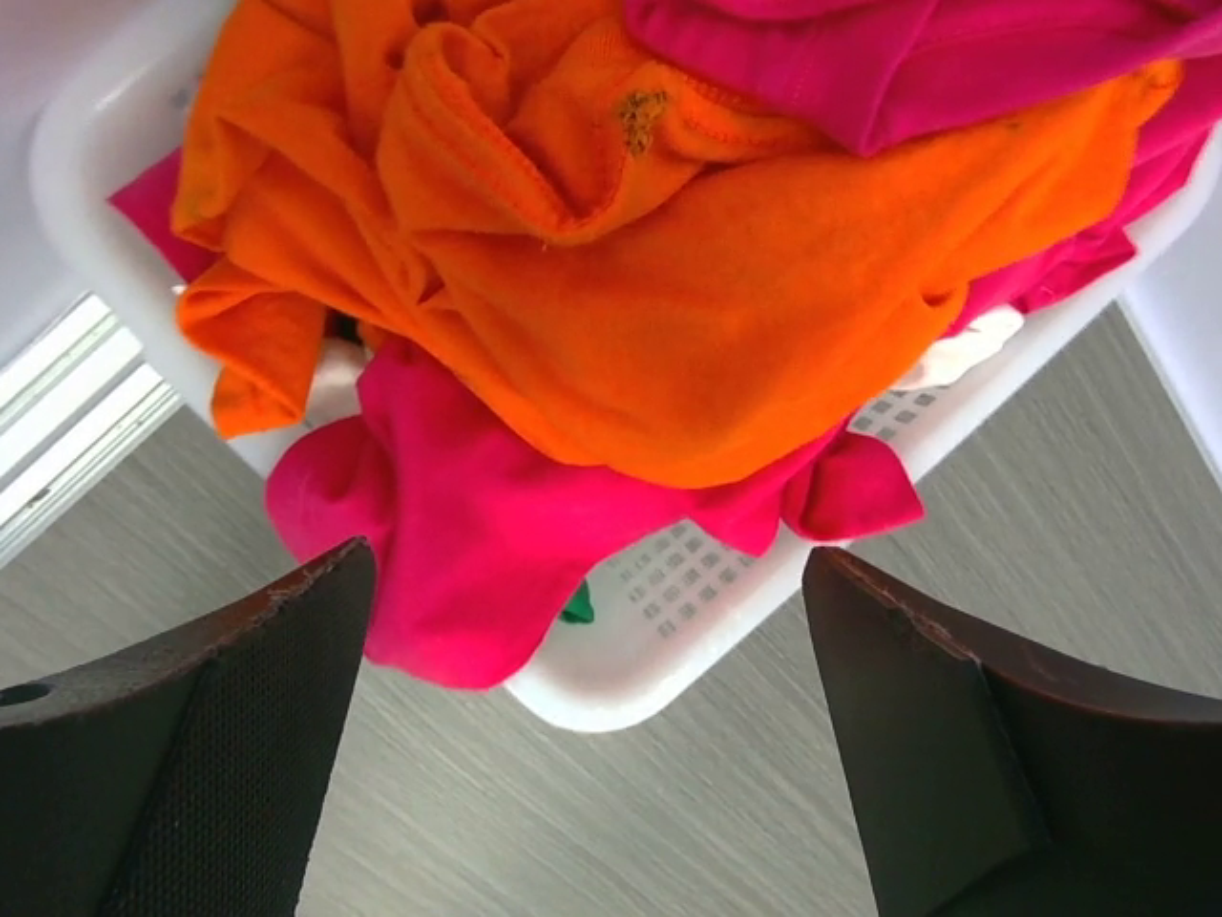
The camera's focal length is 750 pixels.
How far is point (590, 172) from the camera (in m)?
0.14
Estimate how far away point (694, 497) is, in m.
0.26
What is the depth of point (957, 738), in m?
0.09
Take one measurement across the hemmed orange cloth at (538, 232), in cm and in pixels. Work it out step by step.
Actual size: about 18.6 cm
Opposite edges: (179, 193), (971, 279)
Size in the image = sqrt((971 - 179)^2 + (279 - 193)^2) = 797 px
